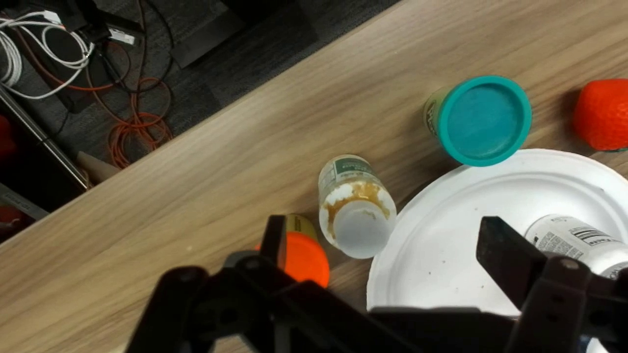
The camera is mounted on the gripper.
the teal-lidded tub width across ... 52 millimetres.
